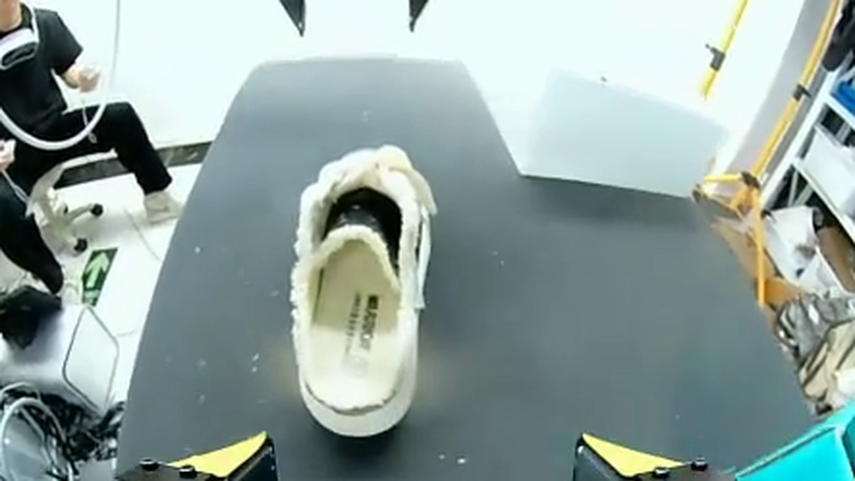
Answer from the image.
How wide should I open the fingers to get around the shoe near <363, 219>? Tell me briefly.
Roughly 8 centimetres.

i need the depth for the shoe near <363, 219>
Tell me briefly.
That's 28 centimetres.

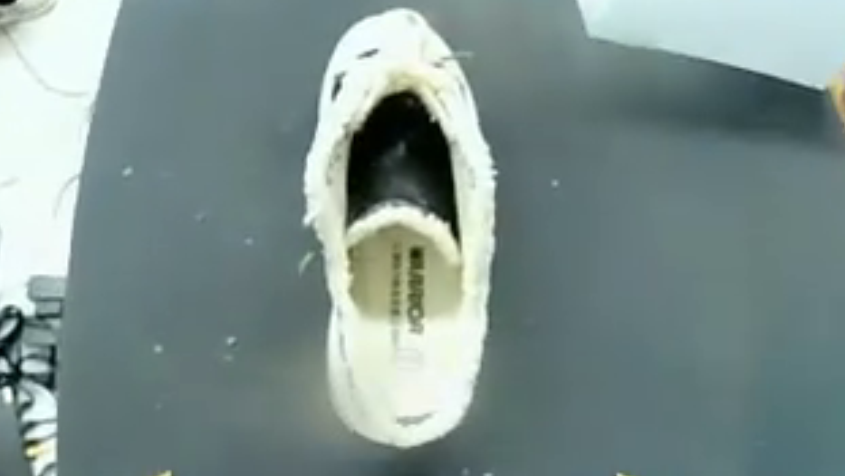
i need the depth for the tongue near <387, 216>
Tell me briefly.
That's 26 centimetres.

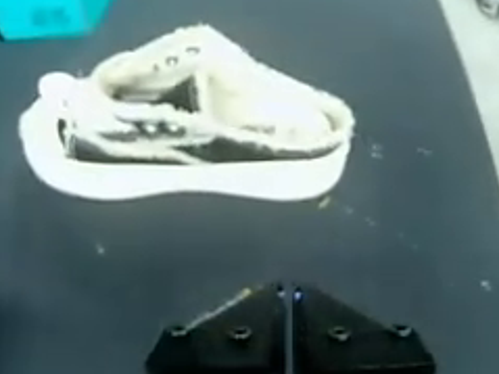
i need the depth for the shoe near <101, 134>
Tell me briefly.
That's 29 centimetres.

